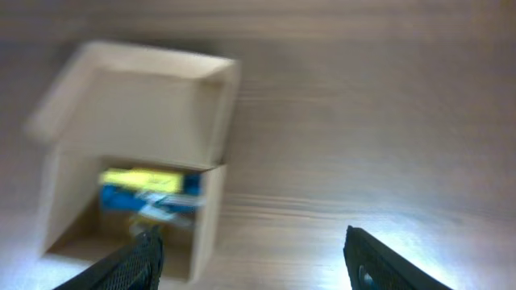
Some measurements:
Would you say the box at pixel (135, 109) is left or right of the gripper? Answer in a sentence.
To bring the tool in line with the box at pixel (135, 109), nudge it left.
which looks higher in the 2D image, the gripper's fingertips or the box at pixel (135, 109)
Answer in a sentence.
In the 2D image, the box at pixel (135, 109) appears higher than the gripper's fingertips.
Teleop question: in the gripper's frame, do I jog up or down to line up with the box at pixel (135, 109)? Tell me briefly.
It's down.
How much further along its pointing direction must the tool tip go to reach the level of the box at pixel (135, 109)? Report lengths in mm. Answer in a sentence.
The approach depth from the fingertips to the box at pixel (135, 109) is about 245 mm.
